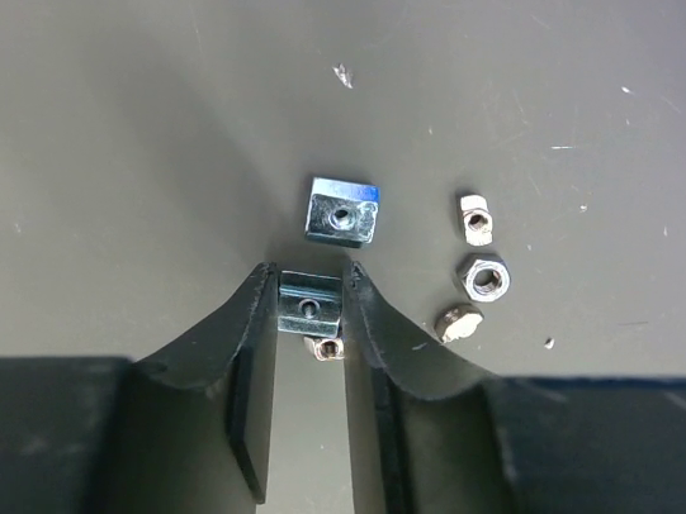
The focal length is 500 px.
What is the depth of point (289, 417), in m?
0.165
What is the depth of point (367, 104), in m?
0.137
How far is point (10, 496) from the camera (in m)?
0.029
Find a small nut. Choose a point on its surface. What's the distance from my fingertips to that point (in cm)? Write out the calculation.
Where the fingertips would meet: pixel (308, 274), depth ≈ 14.9 cm
Small nut: pixel (483, 274), depth ≈ 15.0 cm
Ahead = object depth − fingertip depth = 15.0 − 14.9 = 0.1 cm
Right of the fingertips ≈ 5.3 cm
Down from the fingertips ≈ 0.0 cm
Distance = √(ahead² + right² + down²) = √(0.1² + 5.3² + 0.0²) = 5.3 cm
